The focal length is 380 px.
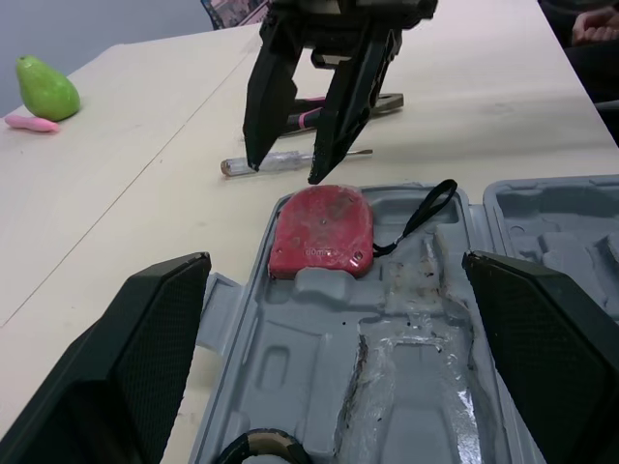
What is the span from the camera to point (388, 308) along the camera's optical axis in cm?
19.5

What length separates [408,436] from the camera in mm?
151

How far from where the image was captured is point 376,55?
163mm

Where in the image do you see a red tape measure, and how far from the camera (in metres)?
(323, 230), 0.223 metres

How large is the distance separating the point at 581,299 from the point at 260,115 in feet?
0.49

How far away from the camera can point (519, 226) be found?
209 millimetres

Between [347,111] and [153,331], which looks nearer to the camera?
[153,331]

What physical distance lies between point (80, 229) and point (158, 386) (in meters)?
0.33

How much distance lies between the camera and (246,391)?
17.9cm

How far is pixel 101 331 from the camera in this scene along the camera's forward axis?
6.3 cm

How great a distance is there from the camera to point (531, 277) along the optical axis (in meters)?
0.07

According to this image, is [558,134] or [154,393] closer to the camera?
[154,393]

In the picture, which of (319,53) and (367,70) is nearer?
(367,70)

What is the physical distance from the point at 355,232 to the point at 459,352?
8.3cm

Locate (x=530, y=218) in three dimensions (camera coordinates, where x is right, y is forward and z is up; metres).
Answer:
(0.126, 0.212, 0.008)

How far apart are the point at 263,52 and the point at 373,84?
2.30 inches

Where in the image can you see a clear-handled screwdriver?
(289, 159)

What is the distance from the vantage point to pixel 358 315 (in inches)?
7.68

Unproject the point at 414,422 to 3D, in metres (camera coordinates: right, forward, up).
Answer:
(0.044, 0.155, -0.078)
